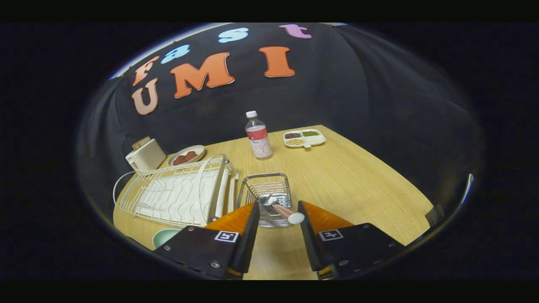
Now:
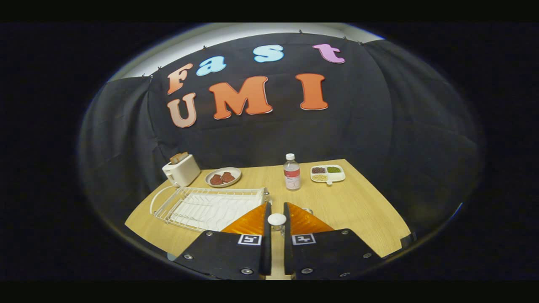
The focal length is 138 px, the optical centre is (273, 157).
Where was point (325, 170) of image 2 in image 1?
[300, 134]
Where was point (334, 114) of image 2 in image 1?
[302, 80]
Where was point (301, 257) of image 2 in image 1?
on the gripper
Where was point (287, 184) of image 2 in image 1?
[255, 151]
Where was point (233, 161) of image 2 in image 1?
[199, 140]
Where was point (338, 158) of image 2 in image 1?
[315, 124]
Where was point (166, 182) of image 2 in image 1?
[136, 176]
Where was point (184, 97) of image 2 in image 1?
[147, 85]
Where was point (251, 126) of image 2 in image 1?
[213, 100]
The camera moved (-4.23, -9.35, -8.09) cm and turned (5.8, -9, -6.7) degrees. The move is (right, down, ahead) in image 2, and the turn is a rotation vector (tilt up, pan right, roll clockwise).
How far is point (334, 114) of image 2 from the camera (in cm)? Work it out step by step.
Same point in image 1: (302, 80)
Lens distortion: too large to triangulate
Depth by eye ≈ 65.0 cm
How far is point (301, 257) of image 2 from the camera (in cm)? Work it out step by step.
Same point in image 1: it moves with the camera, so can't triangulate
Depth by eye ≈ 5.2 cm
